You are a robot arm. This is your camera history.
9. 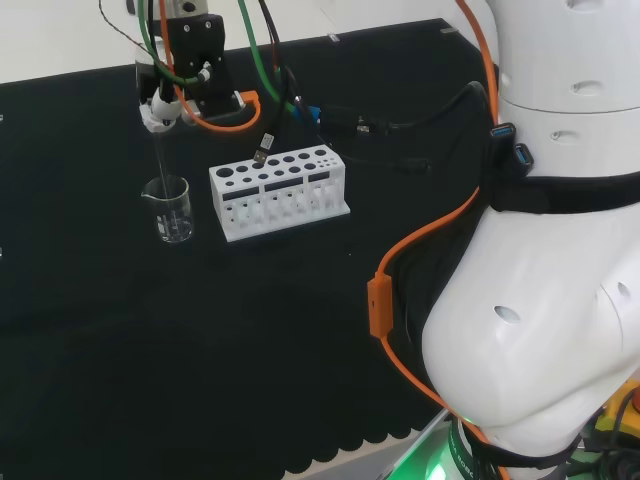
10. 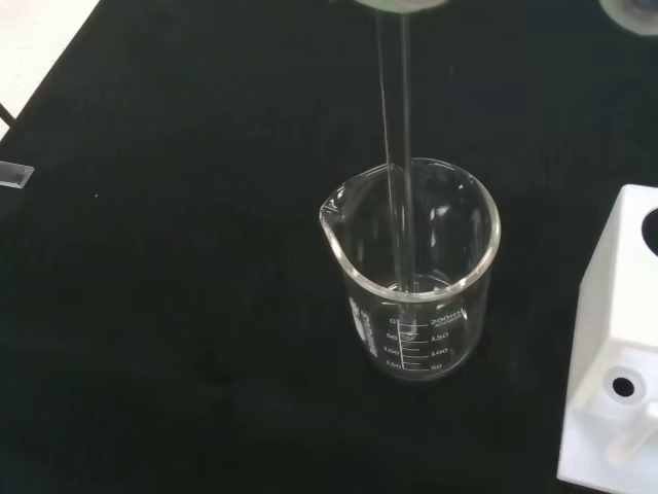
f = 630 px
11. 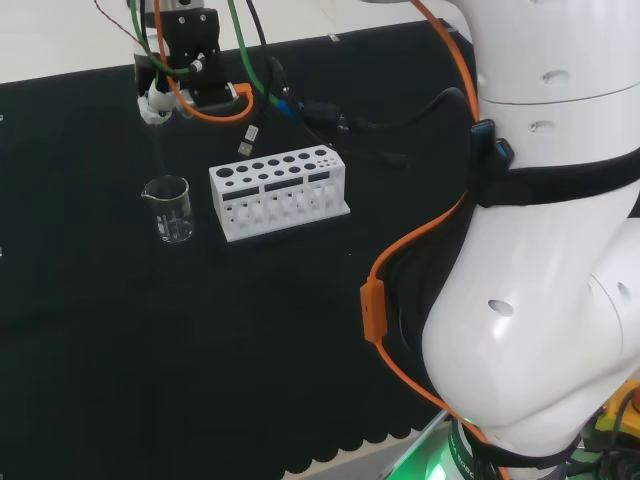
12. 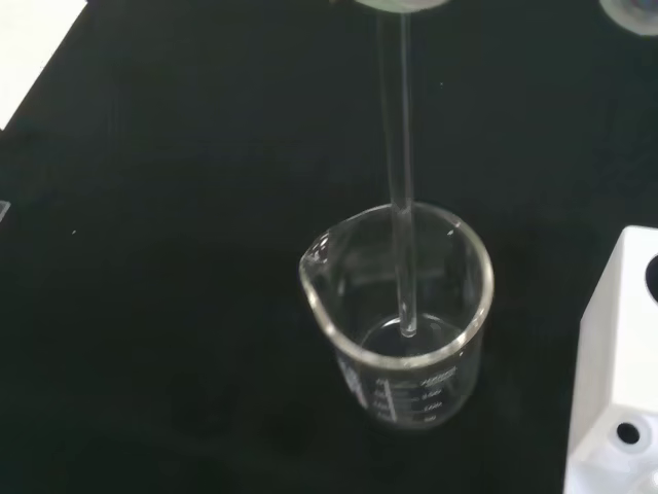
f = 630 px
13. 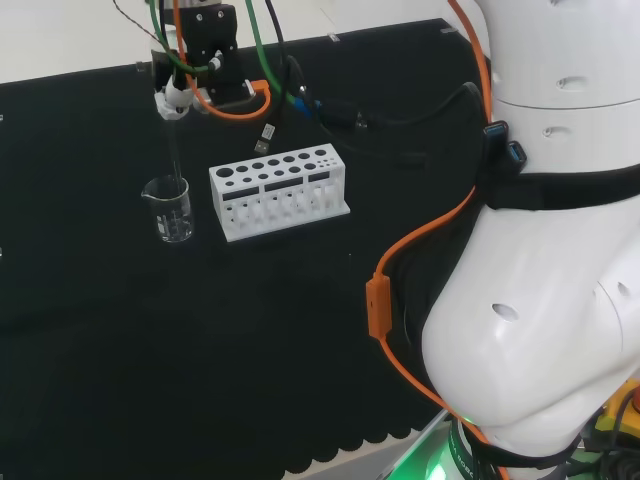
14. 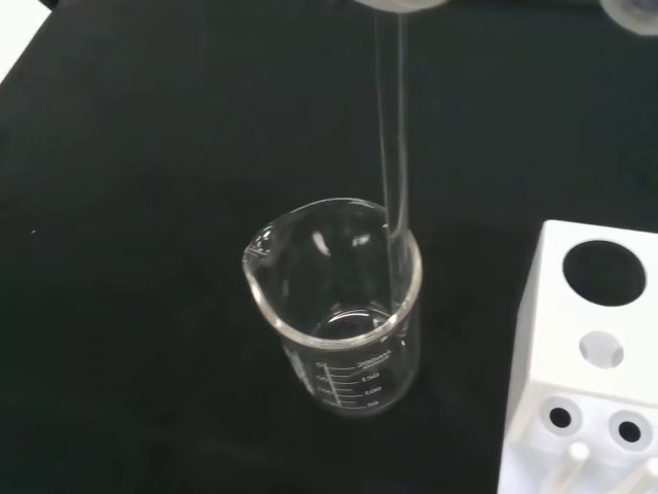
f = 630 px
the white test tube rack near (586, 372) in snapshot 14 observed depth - 0.224 m
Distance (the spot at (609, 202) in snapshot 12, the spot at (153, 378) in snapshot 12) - 0.266 m
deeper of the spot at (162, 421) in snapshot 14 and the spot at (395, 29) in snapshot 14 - The spot at (395, 29) in snapshot 14
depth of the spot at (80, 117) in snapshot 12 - 0.450 m
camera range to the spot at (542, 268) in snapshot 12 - 0.335 m
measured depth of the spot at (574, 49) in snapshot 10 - 0.428 m
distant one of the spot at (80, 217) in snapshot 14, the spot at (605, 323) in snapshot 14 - The spot at (80, 217) in snapshot 14
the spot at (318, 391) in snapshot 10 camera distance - 0.322 m
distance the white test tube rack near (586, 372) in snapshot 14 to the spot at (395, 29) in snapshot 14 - 0.320 m
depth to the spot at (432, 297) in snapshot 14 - 0.345 m
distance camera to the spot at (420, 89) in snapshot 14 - 0.430 m
